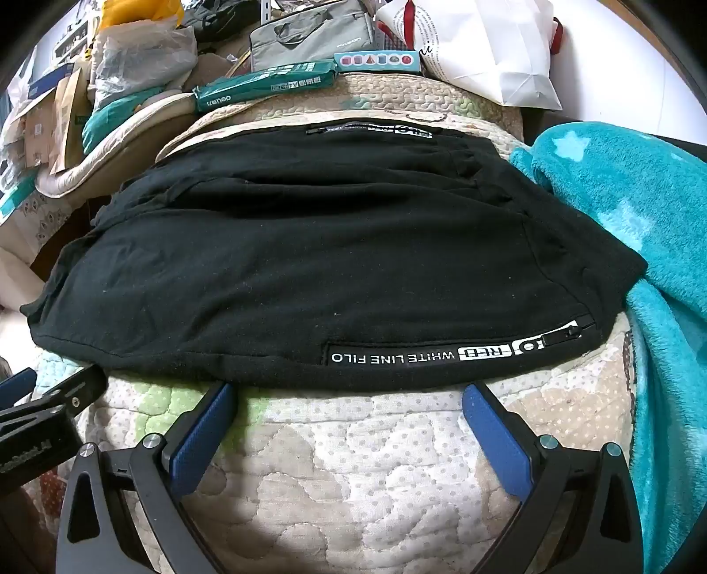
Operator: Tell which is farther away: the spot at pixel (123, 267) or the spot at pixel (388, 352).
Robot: the spot at pixel (123, 267)
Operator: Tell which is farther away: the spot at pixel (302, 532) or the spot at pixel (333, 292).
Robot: the spot at pixel (333, 292)
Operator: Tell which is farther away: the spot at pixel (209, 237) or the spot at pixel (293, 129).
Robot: the spot at pixel (293, 129)
